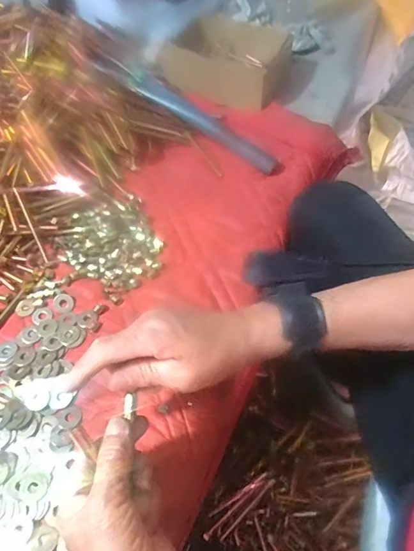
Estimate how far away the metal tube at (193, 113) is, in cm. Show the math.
Opposite edges: (100, 57), (278, 168)
Actual size: about 29.2 cm
Size in the image = sqrt((278 - 100)^2 + (168 - 57)^2) = 210 px
Focal length: about 410 px
Depth = focal length * actual size / size in the image = 410 * 29.2 / 210 = 57.0 cm
